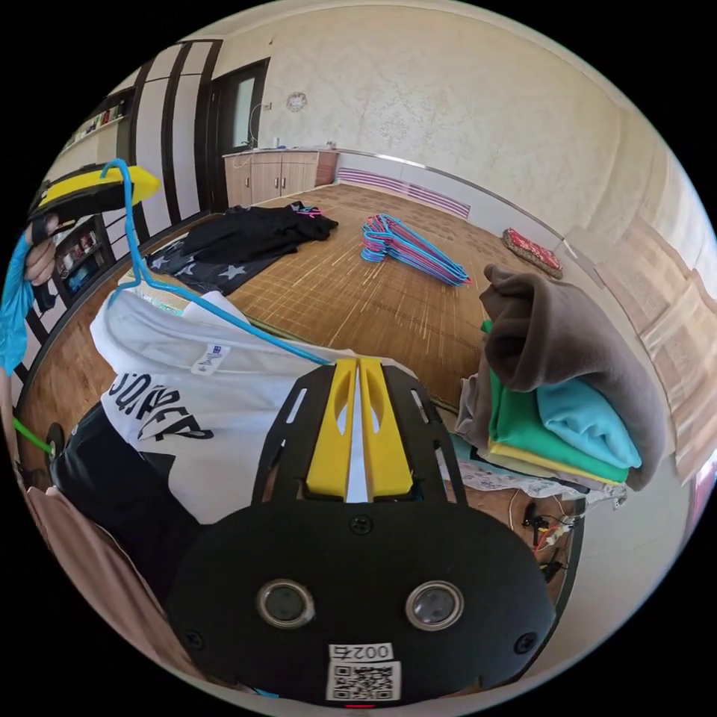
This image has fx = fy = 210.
which farther the surface at (408, 279) or the surface at (356, 234) = The surface at (356, 234).
which farther the surface at (506, 209) or the surface at (305, 290) = The surface at (506, 209).
which farther the surface at (524, 339) or the surface at (212, 251) = The surface at (212, 251).
the surface at (485, 486) depth from viewpoint = 55.4 centimetres.
the surface at (356, 234) distance from the surface at (408, 279) = 38.4 centimetres.
the surface at (485, 486) to the surface at (506, 209) dist = 245.2 centimetres.
straight-line distance the surface at (524, 339) to the surface at (305, 290) = 49.3 centimetres.
